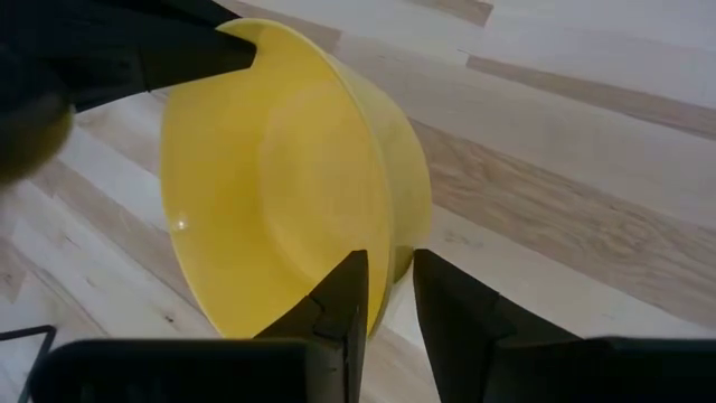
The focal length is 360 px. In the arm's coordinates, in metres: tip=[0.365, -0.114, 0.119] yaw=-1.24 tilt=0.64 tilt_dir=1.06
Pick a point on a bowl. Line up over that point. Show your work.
Bowl: at (280, 191)
Spot straight below the gripper: (472, 257)
Gap right in the image ≈ -0.067 m
Gap up in the image ≈ 0.032 m
Image right, in the arm's axes = (cos(yaw), sin(yaw)) = (cos(-1.24), sin(-1.24)) = (0.325, -0.946)
Image up, in the arm's axes = (-sin(yaw), cos(yaw)) = (0.946, 0.325)
Move = gap right × image right + gap up × image up = -0.067 × (0.325, -0.946) + 0.032 × (0.946, 0.325) = (0.008, 0.074) m
Goal = tip + move = (0.365, -0.114) + (0.008, 0.074) = (0.373, -0.040) m
Length of the move = √(0.008² + 0.074²) = 0.074 m
Lined up before the move (within 0.02 m)? 0.074 ≥ 0.02, so no
